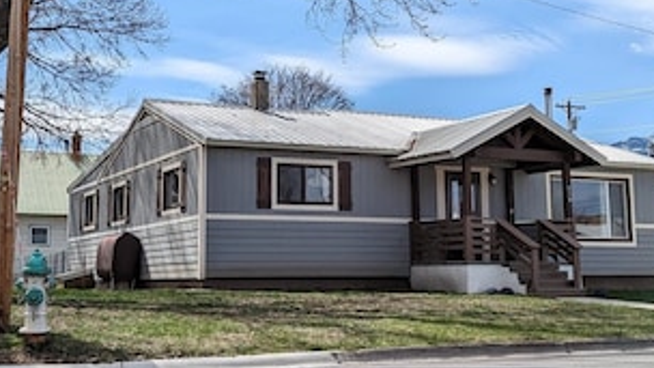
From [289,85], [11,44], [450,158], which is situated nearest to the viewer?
[11,44]

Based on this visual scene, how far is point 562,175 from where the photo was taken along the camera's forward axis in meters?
23.2

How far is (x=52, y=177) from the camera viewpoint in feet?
146

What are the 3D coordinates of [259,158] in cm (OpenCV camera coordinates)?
(-143, -55, 2149)

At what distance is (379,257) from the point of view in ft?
74.3

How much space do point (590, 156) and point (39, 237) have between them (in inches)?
1061

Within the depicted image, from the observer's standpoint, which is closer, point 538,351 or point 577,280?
point 538,351

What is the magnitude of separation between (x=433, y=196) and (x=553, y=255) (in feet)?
9.75

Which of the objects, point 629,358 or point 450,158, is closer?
point 629,358

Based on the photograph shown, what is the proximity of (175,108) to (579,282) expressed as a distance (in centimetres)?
1015

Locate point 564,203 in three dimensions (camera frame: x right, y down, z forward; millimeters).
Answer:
(5333, 428, 22773)

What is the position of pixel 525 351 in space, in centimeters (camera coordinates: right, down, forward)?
(248, 208, 1278)

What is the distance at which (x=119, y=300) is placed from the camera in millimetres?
16207

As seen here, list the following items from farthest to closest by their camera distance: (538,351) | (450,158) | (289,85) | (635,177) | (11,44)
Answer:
(289,85), (635,177), (450,158), (538,351), (11,44)

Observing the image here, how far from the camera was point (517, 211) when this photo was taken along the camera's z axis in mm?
24070

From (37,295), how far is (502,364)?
4.91 metres

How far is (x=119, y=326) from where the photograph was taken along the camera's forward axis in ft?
40.9

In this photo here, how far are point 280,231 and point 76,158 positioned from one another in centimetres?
1525

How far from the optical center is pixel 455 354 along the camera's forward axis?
12.3 meters

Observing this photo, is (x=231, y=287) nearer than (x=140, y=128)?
Yes

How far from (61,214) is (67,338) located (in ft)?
105

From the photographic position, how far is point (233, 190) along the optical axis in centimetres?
2122

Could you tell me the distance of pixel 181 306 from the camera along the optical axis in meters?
15.3
